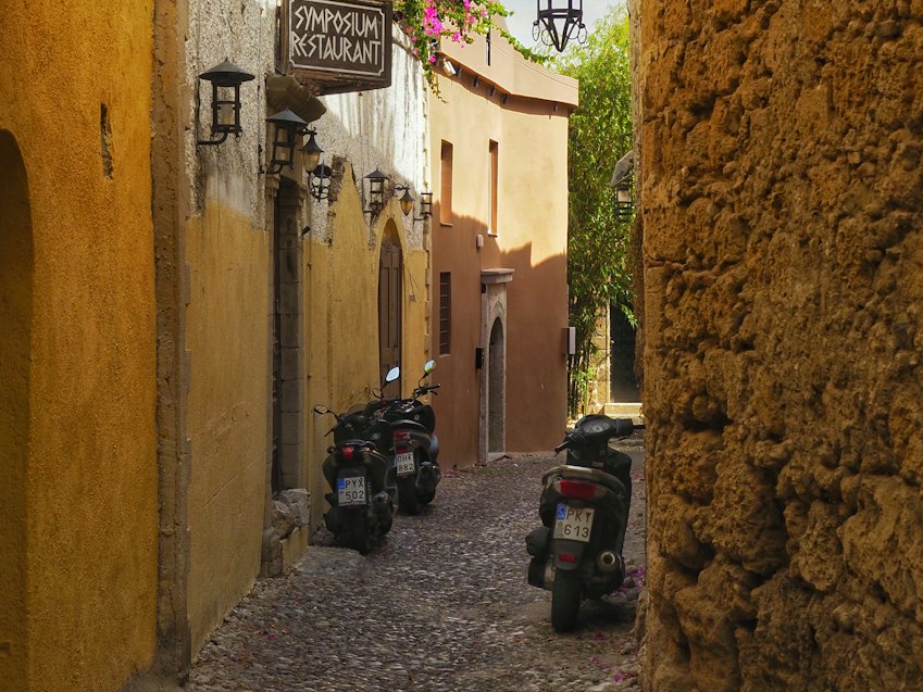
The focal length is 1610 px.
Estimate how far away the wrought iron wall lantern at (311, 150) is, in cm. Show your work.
Edge pixels: (313, 127), (309, 173)
Real span ≈ 31.6 cm
Apparent span = √((313 − 309)² + (173 − 127)²) = 46 px
Distance = focal length × real span ÷ apparent span = 1610 × 31.6 ÷ 46 = 1106.0 cm
